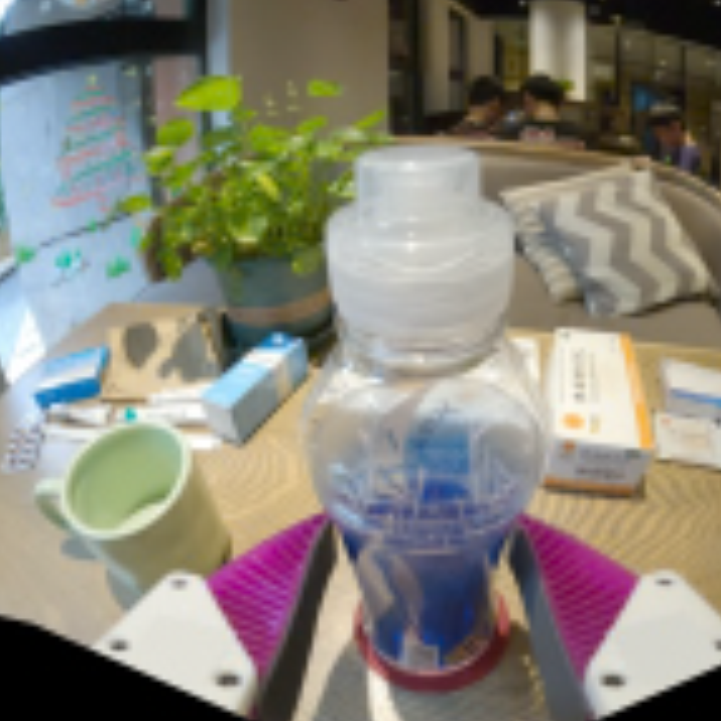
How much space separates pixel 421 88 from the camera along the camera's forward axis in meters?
3.925

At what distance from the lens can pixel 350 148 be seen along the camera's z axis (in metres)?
0.385

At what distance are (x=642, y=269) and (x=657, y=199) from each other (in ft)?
0.847

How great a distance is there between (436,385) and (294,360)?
1.143 feet

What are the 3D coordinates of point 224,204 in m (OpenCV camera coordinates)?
(-0.131, -0.144, 0.381)

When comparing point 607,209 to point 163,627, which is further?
point 607,209

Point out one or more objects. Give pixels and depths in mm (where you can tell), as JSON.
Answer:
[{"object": "clear water bottle", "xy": [426, 421]}, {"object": "green cup", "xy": [128, 486], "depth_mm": 290}]

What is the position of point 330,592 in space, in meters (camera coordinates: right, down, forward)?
(-0.023, 0.144, 0.248)

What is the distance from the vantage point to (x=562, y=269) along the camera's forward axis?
3.486ft

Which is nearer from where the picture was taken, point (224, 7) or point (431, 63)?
point (224, 7)

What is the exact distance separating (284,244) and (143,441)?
22.3 cm

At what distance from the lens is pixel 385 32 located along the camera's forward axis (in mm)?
2814

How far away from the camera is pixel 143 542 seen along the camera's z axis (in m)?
0.208

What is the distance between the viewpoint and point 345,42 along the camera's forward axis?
7.484 feet

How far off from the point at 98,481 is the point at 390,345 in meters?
0.283

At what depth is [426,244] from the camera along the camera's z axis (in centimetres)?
7.5

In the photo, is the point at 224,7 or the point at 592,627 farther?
the point at 224,7

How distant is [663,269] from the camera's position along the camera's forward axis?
3.044ft
